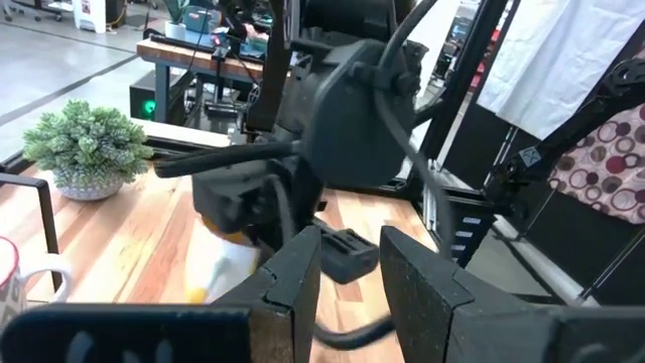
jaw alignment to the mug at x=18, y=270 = 219 millimeters left, 75 millimeters down
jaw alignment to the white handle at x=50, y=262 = 210 millimeters left, 79 millimeters down
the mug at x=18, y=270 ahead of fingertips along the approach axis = 90 millimeters
